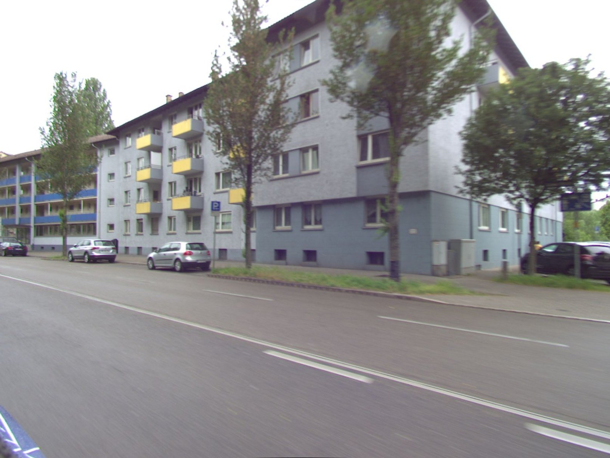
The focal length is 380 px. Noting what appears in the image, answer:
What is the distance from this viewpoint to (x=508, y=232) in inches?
923

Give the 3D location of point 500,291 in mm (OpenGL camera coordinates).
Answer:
(5939, -1853, -11642)

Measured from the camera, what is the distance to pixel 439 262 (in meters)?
14.8

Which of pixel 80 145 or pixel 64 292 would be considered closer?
pixel 64 292

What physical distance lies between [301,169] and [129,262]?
18.0 meters

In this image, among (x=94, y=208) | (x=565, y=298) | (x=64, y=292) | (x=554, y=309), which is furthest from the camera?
(x=94, y=208)

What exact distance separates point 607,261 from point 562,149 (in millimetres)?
4530

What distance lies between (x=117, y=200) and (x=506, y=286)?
37.8 meters

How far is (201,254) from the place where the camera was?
61.9 ft

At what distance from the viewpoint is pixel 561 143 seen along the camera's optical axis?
1153 cm

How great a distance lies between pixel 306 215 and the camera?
19634 mm

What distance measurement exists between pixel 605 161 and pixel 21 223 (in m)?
62.8

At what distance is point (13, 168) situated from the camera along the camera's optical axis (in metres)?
50.8

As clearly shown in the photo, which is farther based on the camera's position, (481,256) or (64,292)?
(481,256)

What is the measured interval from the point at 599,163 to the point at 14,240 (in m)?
64.3

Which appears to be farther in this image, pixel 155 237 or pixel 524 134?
pixel 155 237

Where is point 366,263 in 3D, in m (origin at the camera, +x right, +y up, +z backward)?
(2.75, -1.51, -17.05)

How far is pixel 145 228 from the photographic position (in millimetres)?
33171

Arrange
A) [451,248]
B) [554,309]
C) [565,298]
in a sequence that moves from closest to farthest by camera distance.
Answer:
[554,309] < [565,298] < [451,248]

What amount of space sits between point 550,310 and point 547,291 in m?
3.14

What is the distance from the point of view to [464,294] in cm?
1085

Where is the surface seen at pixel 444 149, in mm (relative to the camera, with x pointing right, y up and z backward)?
(5913, 3275, -16163)

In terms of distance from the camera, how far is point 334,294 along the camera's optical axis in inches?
464
